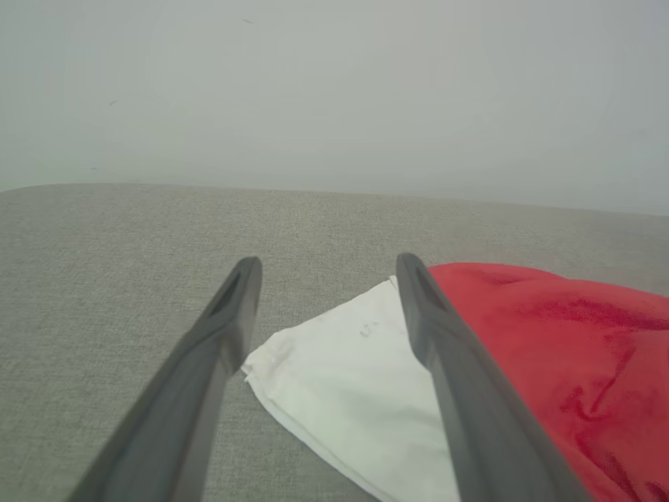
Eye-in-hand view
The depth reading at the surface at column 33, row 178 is 22.7 inches.
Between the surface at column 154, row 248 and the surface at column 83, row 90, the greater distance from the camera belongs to the surface at column 83, row 90.
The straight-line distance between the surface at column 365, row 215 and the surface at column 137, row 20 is 16.2 inches.
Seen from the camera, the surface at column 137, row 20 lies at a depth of 17.4 inches.
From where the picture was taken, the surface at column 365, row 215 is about 14.3 inches away.
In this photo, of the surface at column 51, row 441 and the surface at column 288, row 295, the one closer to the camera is the surface at column 51, row 441.
